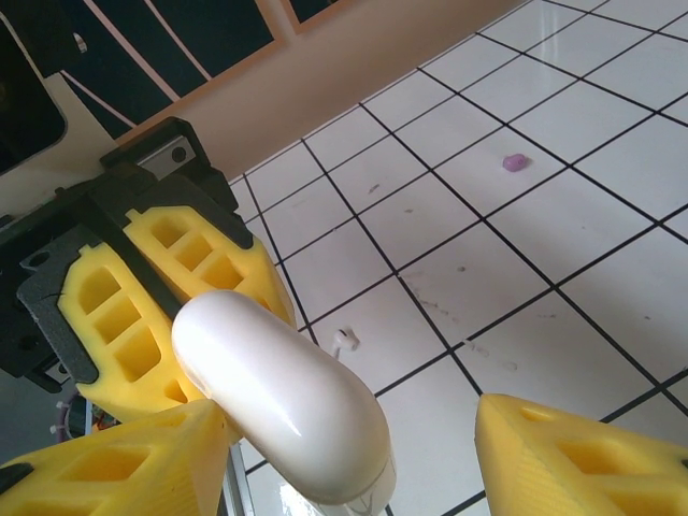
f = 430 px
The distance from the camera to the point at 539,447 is 66 mm.
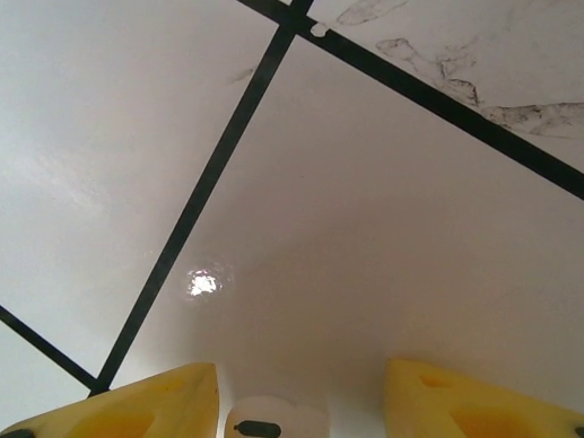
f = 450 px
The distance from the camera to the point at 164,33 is 95 mm.
